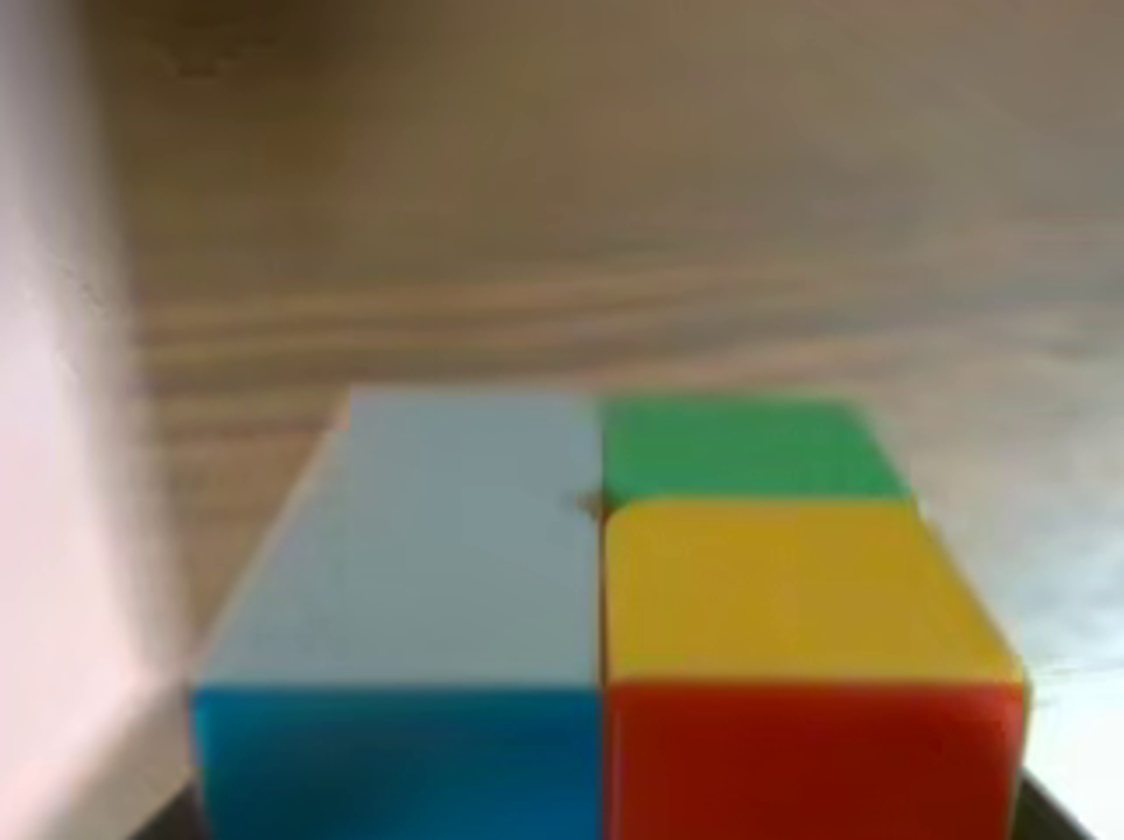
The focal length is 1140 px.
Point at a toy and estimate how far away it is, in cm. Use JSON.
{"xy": [611, 754], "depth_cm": 6.6}
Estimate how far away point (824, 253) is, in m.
0.21
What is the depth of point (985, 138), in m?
0.20
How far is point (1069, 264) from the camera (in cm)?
20.9
